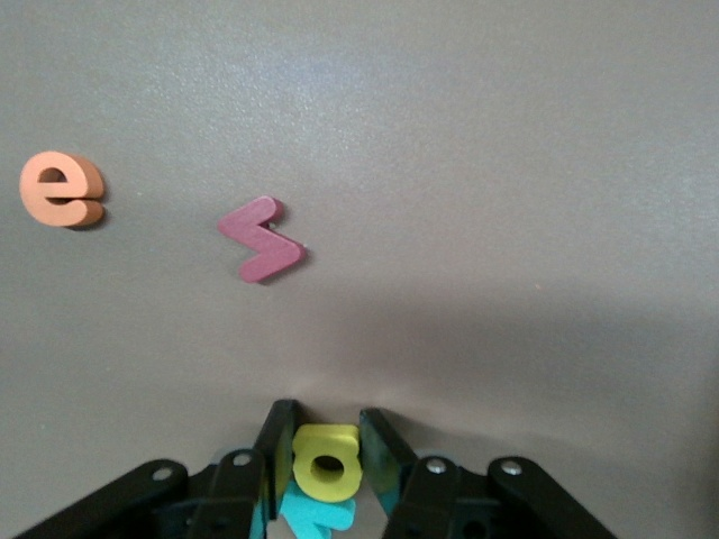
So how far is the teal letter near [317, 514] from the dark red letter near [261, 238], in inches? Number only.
3.9

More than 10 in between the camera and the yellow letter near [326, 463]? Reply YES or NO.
NO

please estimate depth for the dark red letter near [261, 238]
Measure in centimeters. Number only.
14.4

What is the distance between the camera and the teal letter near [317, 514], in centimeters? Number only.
15.3

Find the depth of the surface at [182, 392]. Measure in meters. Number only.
0.161

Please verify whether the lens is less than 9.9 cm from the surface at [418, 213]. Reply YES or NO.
NO

